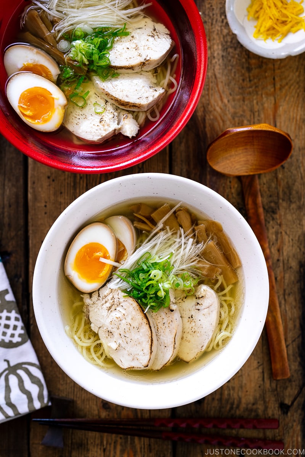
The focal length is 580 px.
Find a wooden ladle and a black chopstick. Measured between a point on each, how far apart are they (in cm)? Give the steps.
Wooden ladle: pixel (247, 166), depth ≈ 52.9 cm
Black chopstick: pixel (164, 433), depth ≈ 52.8 cm
Gap in the image plane ≈ 25.5 cm
Depth gap = 52.9 − 52.8 = 0.1 cm
Straight-line distance = √(gap in the image plane² + depth gap²) = √(25.5² + 0.1²) = 25.5 cm
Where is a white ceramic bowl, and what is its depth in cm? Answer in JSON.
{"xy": [159, 385], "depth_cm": 46.2}
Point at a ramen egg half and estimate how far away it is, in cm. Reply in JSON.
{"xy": [90, 256], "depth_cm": 48.0}
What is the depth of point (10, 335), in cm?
52.7
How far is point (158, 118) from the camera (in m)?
0.505
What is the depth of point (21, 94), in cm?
48.5
